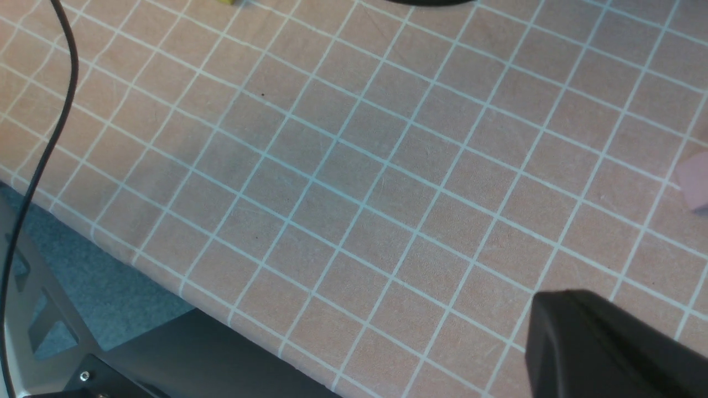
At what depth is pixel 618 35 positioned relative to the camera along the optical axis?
0.392 metres

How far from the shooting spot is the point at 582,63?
39.0cm

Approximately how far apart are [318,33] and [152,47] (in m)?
0.144

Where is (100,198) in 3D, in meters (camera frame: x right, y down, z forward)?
(-0.205, -0.004, 0.403)

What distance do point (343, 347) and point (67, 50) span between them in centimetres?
35.0

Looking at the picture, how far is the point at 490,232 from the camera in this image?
365mm

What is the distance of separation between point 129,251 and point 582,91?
1.211ft

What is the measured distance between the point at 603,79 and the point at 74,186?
0.425 meters

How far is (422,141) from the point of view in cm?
38.8

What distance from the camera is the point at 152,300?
3.715 ft

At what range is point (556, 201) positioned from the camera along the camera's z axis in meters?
0.365

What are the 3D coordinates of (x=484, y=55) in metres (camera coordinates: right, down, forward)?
(0.102, -0.118, 0.400)

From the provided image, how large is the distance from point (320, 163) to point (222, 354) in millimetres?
163

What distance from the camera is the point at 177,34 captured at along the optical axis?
0.434 m

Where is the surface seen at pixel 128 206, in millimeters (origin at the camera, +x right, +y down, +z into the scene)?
(-181, 3, 399)

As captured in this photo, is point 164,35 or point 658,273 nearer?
point 658,273

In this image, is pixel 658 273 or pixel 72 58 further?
pixel 72 58

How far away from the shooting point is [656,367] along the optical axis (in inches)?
3.31

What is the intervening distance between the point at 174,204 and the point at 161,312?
2.692ft

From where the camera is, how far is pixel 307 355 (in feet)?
1.173
